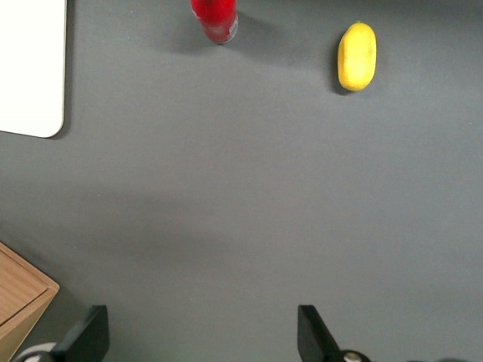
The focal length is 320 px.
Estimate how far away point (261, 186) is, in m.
0.51
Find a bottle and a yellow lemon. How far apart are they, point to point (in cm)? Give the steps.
Bottle: at (216, 16), depth ≈ 35.2 cm
Yellow lemon: at (358, 49), depth ≈ 41.6 cm
Gap in the image plane ≈ 18.4 cm
Depth gap = 41.6 - 35.2 = 6.4 cm
Straight-line distance = √(gap in the image plane² + depth gap²) = √(18.4² + 6.4²) = 19.5 cm
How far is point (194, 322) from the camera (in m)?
0.58
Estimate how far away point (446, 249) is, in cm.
51.1
